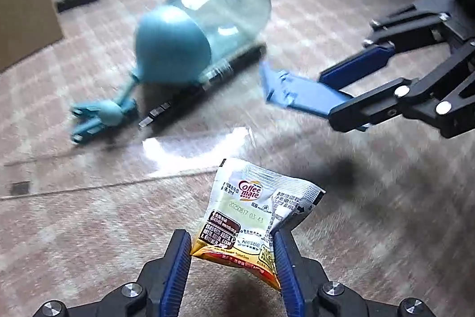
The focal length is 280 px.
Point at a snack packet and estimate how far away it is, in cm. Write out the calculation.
Location: (253, 201)
Edge pixels: (237, 266), (274, 172)
Apparent span = √((274 - 237)² + (266 - 172)²) = 101 px
Actual span ≈ 4.9 cm
Depth = focal length · actual span / apparent span = 280 · 4.9 / 101 = 13.6 cm
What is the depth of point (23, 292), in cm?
14.0
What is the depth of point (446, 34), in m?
0.140
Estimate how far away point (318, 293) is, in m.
0.076
